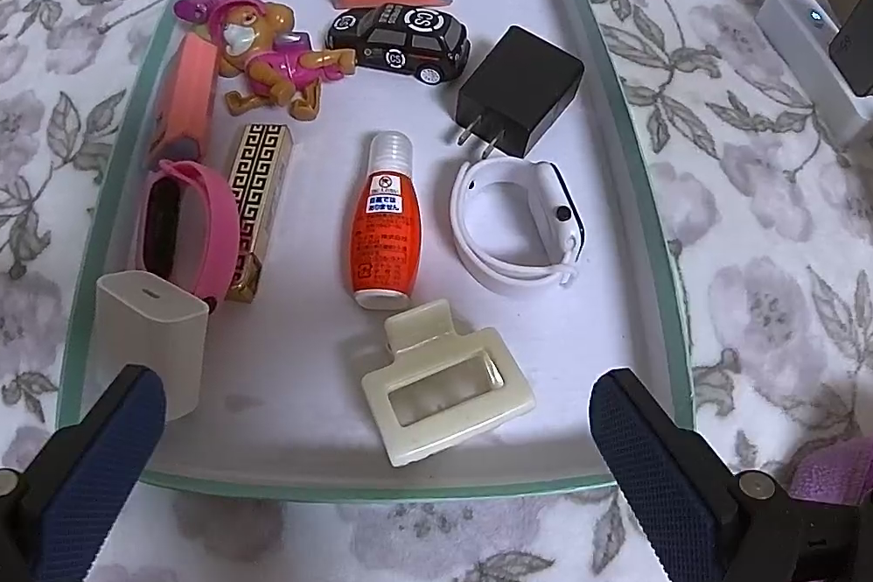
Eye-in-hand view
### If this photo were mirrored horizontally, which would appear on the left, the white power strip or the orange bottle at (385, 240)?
the white power strip

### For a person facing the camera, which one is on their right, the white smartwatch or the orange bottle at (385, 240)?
the orange bottle

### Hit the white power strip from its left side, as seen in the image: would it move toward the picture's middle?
no

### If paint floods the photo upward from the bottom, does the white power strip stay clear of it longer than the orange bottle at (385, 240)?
yes

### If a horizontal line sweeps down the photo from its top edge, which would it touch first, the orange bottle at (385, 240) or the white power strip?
the white power strip

